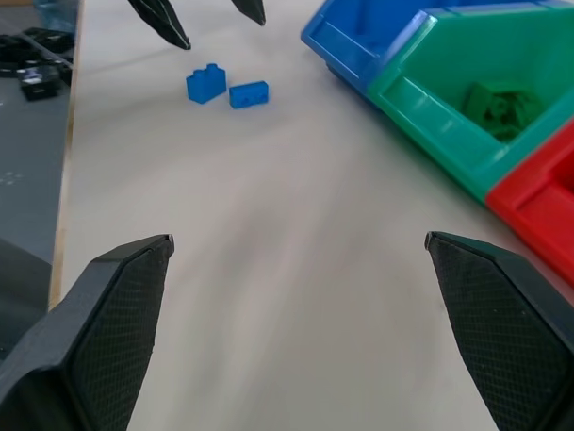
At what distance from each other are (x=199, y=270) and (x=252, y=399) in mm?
67

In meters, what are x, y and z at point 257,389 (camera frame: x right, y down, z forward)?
(-0.011, 0.067, 0.142)

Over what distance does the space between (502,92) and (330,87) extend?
0.14 metres

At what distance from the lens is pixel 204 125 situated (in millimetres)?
276

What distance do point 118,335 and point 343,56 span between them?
28.1 centimetres

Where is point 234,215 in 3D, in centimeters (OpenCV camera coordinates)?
(-3.0, 0.0, 21.0)

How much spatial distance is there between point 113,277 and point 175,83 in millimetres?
287

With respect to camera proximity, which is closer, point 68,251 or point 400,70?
point 68,251

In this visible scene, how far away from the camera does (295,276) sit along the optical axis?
18.2 cm

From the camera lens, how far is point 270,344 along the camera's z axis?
0.16m

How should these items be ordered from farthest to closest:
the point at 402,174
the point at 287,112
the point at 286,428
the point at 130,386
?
the point at 287,112 → the point at 402,174 → the point at 286,428 → the point at 130,386

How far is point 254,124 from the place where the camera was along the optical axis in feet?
0.92

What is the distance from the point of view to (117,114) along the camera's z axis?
0.28m

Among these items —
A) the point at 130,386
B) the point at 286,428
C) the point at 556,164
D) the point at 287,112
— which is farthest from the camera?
the point at 287,112

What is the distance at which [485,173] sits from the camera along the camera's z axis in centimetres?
19.6

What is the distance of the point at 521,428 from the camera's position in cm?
6.5

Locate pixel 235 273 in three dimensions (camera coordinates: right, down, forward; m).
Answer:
(-0.025, 0.028, 0.181)

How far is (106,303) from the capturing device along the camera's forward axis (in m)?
0.06

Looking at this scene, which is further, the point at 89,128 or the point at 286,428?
the point at 89,128

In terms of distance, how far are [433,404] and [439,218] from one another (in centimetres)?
10.6

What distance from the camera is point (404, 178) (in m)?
0.24

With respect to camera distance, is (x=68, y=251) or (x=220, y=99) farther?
(x=220, y=99)

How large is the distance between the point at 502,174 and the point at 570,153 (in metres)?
0.03
